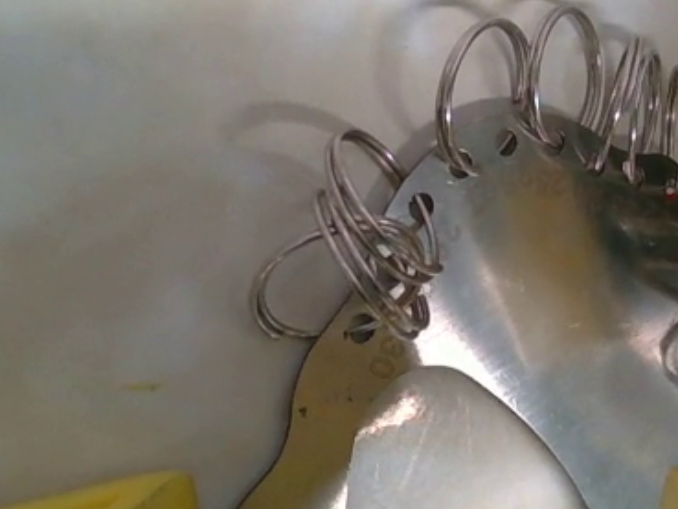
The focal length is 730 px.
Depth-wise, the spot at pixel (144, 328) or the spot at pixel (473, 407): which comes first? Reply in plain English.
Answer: Of the spot at pixel (144, 328) and the spot at pixel (473, 407), nearest the camera position is the spot at pixel (144, 328).
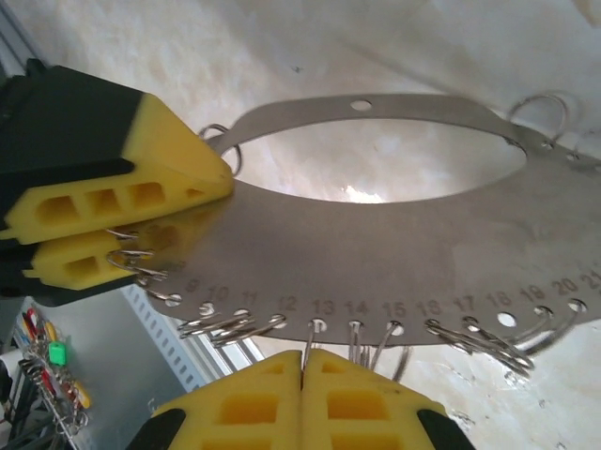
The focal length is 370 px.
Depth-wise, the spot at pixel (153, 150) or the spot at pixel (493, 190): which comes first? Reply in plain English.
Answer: Of the spot at pixel (153, 150) and the spot at pixel (493, 190), nearest the camera position is the spot at pixel (153, 150).
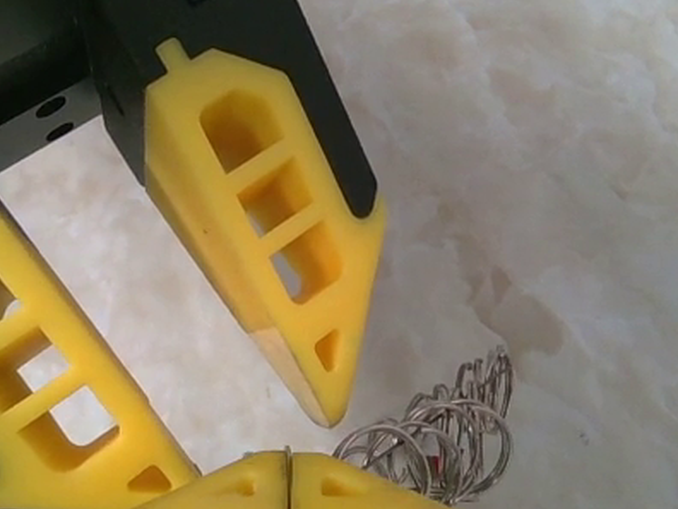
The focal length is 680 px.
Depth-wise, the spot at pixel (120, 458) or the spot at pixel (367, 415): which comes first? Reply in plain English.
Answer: Of the spot at pixel (120, 458) and the spot at pixel (367, 415), nearest the camera position is the spot at pixel (120, 458).
